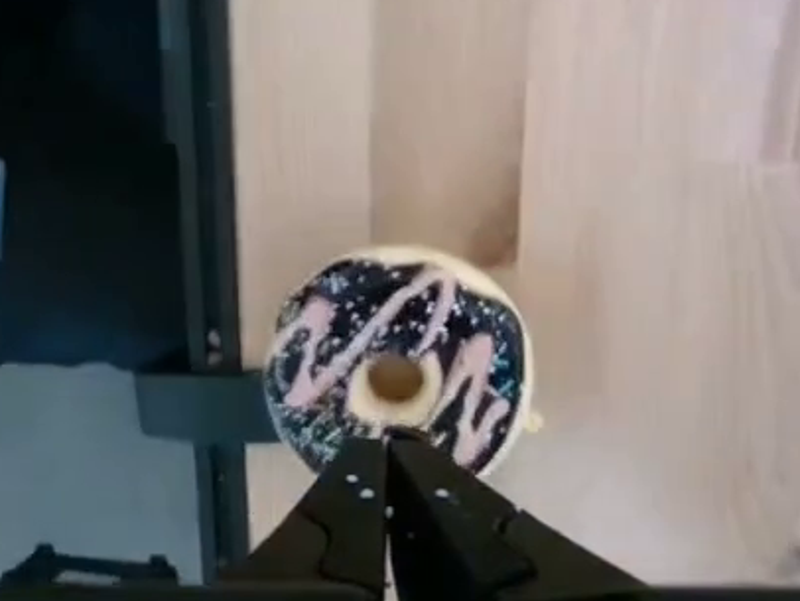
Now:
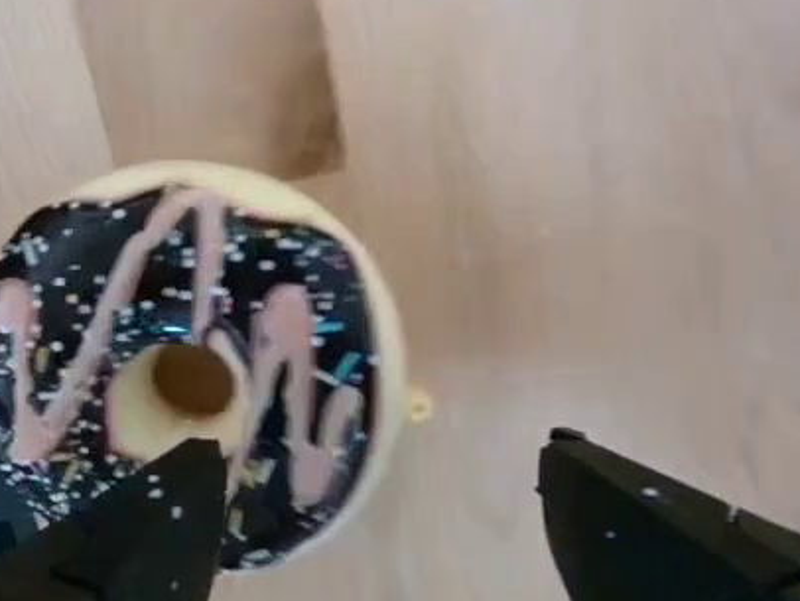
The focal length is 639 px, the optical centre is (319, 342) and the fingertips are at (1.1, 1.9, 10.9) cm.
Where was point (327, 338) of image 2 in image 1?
[498, 368]
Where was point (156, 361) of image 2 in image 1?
[375, 362]
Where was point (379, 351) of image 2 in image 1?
[523, 382]
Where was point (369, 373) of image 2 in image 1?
[518, 393]
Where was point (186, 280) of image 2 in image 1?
[424, 319]
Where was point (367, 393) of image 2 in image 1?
[513, 405]
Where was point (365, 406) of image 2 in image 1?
[510, 413]
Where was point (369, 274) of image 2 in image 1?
[525, 336]
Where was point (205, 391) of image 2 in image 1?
[397, 386]
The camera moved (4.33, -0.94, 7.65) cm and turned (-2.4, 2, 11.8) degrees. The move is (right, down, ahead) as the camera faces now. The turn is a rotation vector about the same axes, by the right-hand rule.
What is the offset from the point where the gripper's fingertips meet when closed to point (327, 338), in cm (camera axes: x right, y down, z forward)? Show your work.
Match in image 1: (498, 368)
Lens distortion: small
Corrected for the turn = (498, 368) rotated by (2.4, -2, -11.8) degrees = (473, 307)
Parallax in x = 473 - 327 = 146 px
Pixels from centre = 473 - 319 = 154 px
Depth = (focal length * move right - pixels from centre * move ahead) / parallax = (639 * 4.33 - 154 * 7.65) / 146 = (2766.87 - 1178.1) / 146 = 1588.77 / 146 = 10.9 cm
Right of the camera = (x - centre x) * depth / focal length = (327 - 319) * 10.9 / 639 = 0.1 cm
Down from the camera = (y - centre y) * depth / focal length = (338 - 342) * 10.9 / 639 = -0.1 cm
From the fingertips = (right, down, depth) - fingertips = (0.1, -0.1, 10.9) - (1.1, 1.9, 10.9) = (-1.0, -2.0, 0.0) cm
Between the fingers? maybe
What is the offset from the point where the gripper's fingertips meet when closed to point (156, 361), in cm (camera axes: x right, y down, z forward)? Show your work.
Match in image 1: (375, 362)
Lens distortion: small
Corrected for the turn = (375, 362) rotated by (2.4, -2, -11.8) degrees = (353, 326)
Parallax in x = 353 - 156 = 197 px
Pixels from centre = 353 - 319 = 34 px
Depth = (focal length * move right - pixels from centre * move ahead) / parallax = (639 * 4.33 - 34 * 7.65) / 197 = (2766.87 - 260.1) / 197 = 2506.77 / 197 = 12.7 cm
Right of the camera = (x - centre x) * depth / focal length = (156 - 319) * 12.7 / 639 = -3.2 cm
Down from the camera = (y - centre y) * depth / focal length = (361 - 342) * 12.7 / 639 = 0.4 cm
From the fingertips = (right, down, depth) - fingertips = (-3.2, 0.4, 12.7) - (1.1, 1.9, 10.9) = (-4.3, -1.5, 1.8) cm
Between the fingers? no
